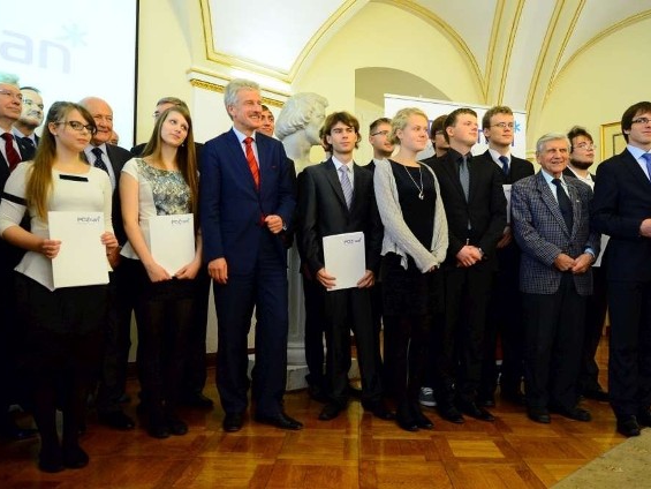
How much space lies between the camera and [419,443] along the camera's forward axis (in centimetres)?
230

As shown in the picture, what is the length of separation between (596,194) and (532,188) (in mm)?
290

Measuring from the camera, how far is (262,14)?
4496 mm

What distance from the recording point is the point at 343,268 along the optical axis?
8.58 ft

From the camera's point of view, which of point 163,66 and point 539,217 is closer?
point 539,217

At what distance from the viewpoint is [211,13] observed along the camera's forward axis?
14.1ft

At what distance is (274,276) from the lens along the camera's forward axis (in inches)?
100

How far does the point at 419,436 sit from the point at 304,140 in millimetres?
1761

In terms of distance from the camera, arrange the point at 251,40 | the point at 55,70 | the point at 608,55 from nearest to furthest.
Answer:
the point at 55,70 < the point at 251,40 < the point at 608,55

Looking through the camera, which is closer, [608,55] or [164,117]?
[164,117]

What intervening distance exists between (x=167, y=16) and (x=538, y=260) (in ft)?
10.6

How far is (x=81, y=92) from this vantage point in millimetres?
3729

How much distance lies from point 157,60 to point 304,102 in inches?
63.2

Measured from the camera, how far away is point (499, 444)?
2.31m

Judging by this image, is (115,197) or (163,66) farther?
(163,66)

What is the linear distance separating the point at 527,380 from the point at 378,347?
745mm

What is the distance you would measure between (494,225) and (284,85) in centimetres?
277

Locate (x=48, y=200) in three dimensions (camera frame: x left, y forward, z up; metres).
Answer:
(0.99, 2.03, 0.16)

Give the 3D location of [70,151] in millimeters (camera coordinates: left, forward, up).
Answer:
(949, 2119, 346)

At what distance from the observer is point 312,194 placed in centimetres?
269

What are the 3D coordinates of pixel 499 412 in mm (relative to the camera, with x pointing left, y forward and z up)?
(-876, 2812, -843)

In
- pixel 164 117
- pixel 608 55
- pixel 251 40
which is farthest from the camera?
pixel 608 55

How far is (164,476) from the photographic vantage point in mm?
1949
